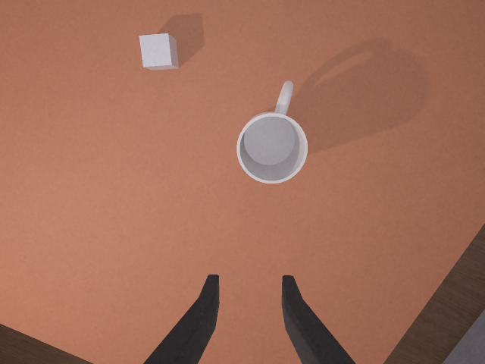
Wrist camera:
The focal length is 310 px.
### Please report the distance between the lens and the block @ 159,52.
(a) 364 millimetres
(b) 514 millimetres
a

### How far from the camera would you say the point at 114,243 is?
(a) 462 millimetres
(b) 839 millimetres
a

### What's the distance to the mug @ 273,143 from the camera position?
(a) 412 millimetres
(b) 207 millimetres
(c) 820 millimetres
a

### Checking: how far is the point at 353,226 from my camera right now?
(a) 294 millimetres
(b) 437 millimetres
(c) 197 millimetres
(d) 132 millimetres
b

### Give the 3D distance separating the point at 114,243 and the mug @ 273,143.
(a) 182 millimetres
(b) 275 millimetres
b

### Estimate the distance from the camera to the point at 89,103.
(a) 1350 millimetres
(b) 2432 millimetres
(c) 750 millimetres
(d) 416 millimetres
d

